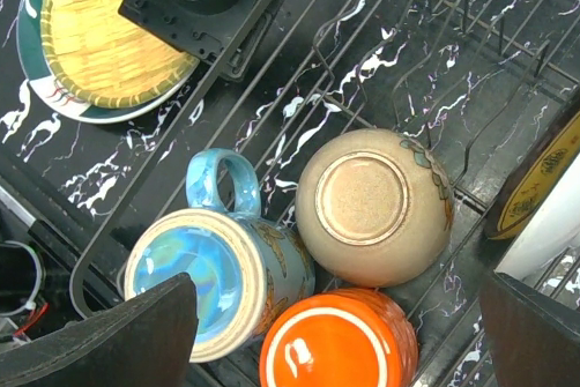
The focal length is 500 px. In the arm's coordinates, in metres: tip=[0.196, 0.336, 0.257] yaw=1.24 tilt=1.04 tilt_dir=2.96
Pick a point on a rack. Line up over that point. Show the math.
Rack: at (483, 9)
Spot straight below the gripper: (414, 287)
Gap right in the picture ≈ 0.061 m
Gap up in the picture ≈ 0.213 m
Picture right, in the arm's axes = (cos(yaw), sin(yaw)) = (cos(1.24), sin(1.24)) = (0.325, 0.946)
Picture up, in the arm's axes = (-sin(yaw), cos(yaw)) = (-0.946, 0.325)
Move = gap right × picture right + gap up × picture up = 0.061 × (0.325, 0.946) + 0.213 × (-0.946, 0.325) = (-0.182, 0.127) m
Target = tip + move = (0.196, 0.336) + (-0.182, 0.127) = (0.014, 0.463) m
Distance to move = √((-0.182)² + 0.127²) = 0.222 m
Lined up to begin with (within 0.02 m)? 0.222 ≥ 0.02, so no
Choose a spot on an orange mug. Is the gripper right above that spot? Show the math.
Orange mug: at (340, 344)
Spot straight below the gripper: (414, 287)
Gap right in the picture ≈ -0.031 m
Gap up in the picture ≈ -0.032 m
Picture right, in the arm's axes = (cos(yaw), sin(yaw)) = (cos(1.24), sin(1.24)) = (0.325, 0.946)
Picture up, in the arm's axes = (-sin(yaw), cos(yaw)) = (-0.946, 0.325)
Move = gap right × picture right + gap up × picture up = -0.031 × (0.325, 0.946) + (-0.032) × (-0.946, 0.325) = (0.020, -0.040) m
Target = tip + move = (0.196, 0.336) + (0.020, -0.040) = (0.216, 0.296) m
Distance to move = √(0.020² + (-0.040)²) = 0.045 m
Lined up (within 0.02 m)? 0.045 ≥ 0.02, so no
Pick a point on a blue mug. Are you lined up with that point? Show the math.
Blue mug: at (245, 259)
Spot straight below the gripper: (414, 287)
Gap right in the picture ≈ -0.076 m
Gap up in the picture ≈ 0.014 m
Picture right, in the arm's axes = (cos(yaw), sin(yaw)) = (cos(1.24), sin(1.24)) = (0.325, 0.946)
Picture up, in the arm's axes = (-sin(yaw), cos(yaw)) = (-0.946, 0.325)
Move = gap right × picture right + gap up × picture up = -0.076 × (0.325, 0.946) + 0.014 × (-0.946, 0.325) = (-0.038, -0.067) m
Target = tip + move = (0.196, 0.336) + (-0.038, -0.067) = (0.158, 0.269) m
Distance to move = √((-0.038)² + (-0.067)²) = 0.077 m
Lined up (within 0.02 m)? 0.077 ≥ 0.02, so no
